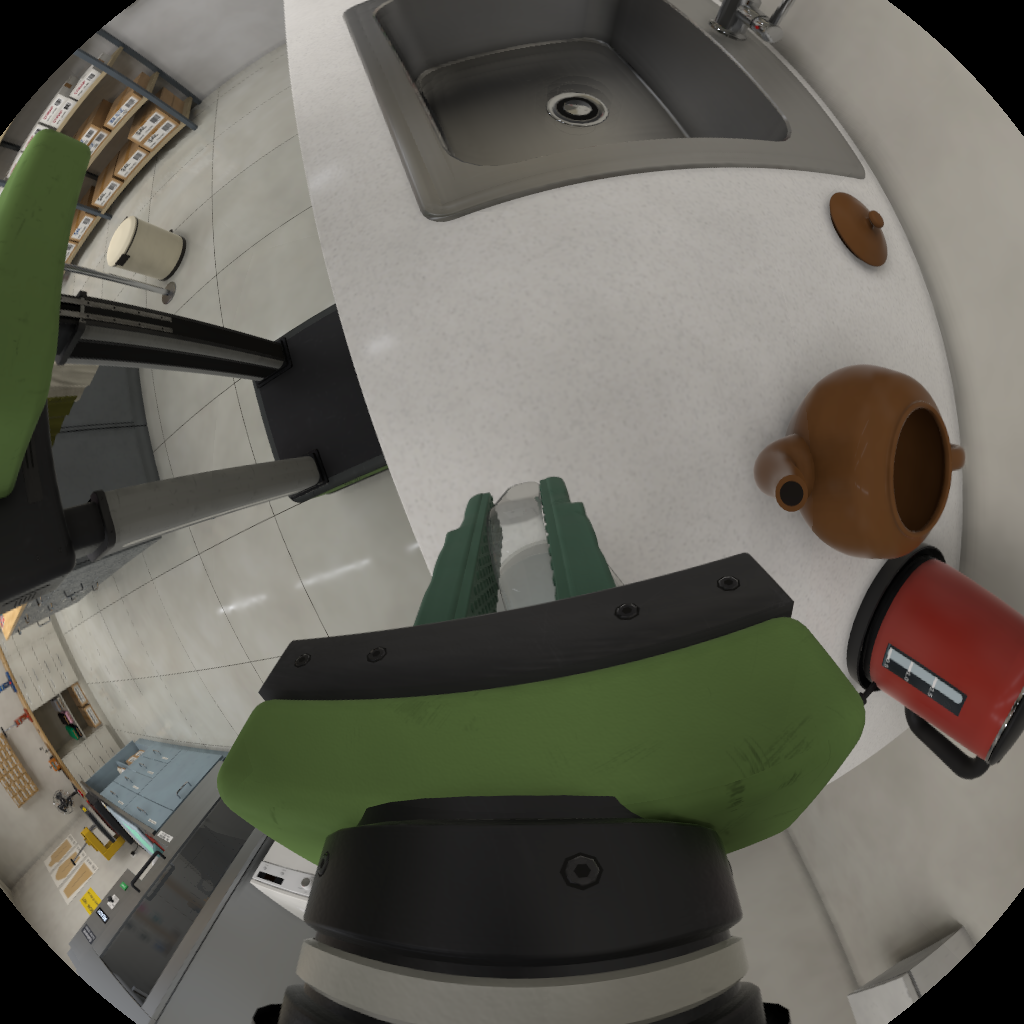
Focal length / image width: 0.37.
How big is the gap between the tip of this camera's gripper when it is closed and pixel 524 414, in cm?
10.2

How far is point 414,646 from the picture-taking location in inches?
2.83

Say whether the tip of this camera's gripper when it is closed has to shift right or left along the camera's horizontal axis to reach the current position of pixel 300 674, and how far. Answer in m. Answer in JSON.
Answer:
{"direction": "left", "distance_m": 0.050}

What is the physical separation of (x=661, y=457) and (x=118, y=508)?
673 millimetres

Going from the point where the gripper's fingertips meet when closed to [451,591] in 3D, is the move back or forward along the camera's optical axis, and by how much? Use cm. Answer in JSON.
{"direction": "back", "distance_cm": 7.8}

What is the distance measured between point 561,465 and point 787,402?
19.6cm

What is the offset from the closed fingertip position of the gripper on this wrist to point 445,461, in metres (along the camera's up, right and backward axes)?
(0.035, -0.052, -0.087)

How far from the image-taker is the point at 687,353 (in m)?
0.244

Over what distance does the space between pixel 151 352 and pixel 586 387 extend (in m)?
0.801

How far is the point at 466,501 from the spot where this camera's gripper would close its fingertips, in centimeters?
9.9

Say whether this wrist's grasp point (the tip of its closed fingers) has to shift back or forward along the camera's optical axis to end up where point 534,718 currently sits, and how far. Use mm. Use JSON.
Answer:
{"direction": "back", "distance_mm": 136}

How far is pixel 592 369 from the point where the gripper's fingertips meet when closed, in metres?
0.130

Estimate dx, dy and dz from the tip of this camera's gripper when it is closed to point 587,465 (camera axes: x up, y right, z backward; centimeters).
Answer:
(3.1, 4.9, -8.1)

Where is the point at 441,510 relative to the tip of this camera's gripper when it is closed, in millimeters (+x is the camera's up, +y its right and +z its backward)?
(-1, -56, -94)

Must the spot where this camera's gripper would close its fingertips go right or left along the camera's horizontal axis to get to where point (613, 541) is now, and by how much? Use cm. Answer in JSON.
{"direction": "right", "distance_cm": 7.1}

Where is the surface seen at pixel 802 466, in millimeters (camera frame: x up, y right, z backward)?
(28, 181, -189)

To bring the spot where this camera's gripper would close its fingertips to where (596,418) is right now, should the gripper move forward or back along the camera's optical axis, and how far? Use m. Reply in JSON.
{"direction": "forward", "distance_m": 0.074}

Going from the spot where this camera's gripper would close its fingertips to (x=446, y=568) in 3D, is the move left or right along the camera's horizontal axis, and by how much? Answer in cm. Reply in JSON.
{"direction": "left", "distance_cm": 2.5}

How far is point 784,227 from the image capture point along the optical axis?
20.9cm

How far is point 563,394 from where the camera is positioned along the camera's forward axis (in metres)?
0.258
